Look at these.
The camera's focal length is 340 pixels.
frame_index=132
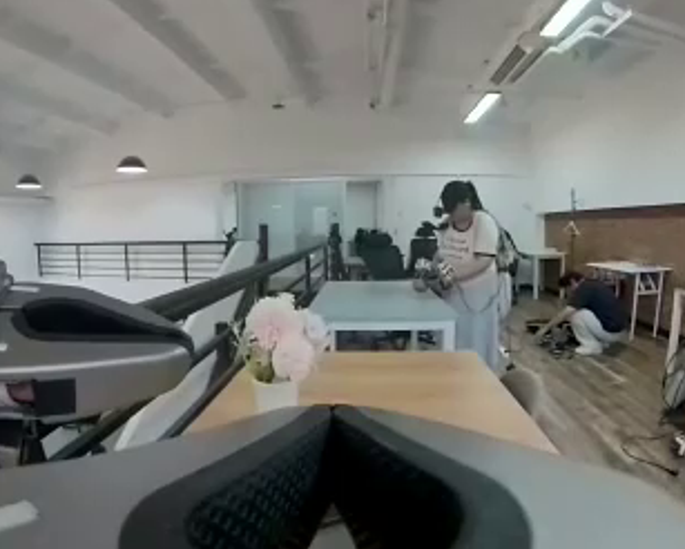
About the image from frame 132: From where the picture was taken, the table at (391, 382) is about 97 centimetres away.
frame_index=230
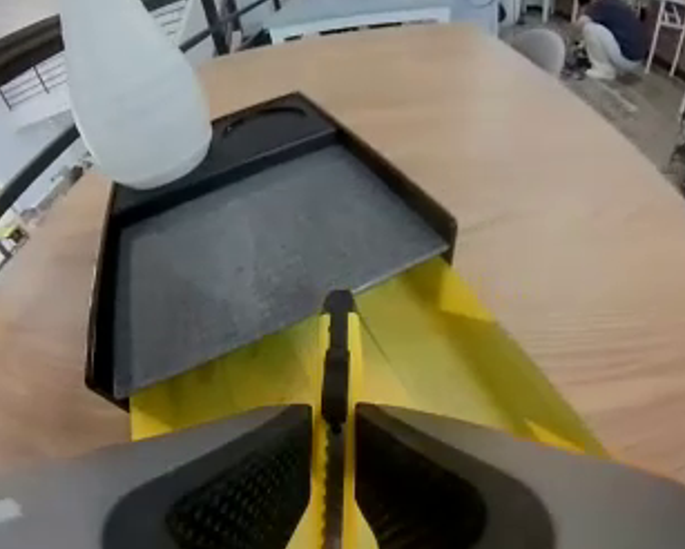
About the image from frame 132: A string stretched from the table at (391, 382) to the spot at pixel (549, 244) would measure 538 centimetres.
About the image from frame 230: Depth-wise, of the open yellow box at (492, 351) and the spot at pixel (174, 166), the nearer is the open yellow box at (492, 351).
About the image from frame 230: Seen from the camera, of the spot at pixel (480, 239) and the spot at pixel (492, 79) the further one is the spot at pixel (492, 79).
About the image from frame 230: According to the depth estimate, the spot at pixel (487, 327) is 17 centimetres from the camera.
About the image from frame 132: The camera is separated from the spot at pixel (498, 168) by 532 centimetres.
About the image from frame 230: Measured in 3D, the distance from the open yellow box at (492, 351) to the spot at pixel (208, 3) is 165 centimetres.
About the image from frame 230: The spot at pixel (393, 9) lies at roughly 113 centimetres from the camera.
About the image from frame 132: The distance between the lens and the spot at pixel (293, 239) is 588 centimetres.
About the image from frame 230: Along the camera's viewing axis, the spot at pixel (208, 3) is 111 centimetres out.
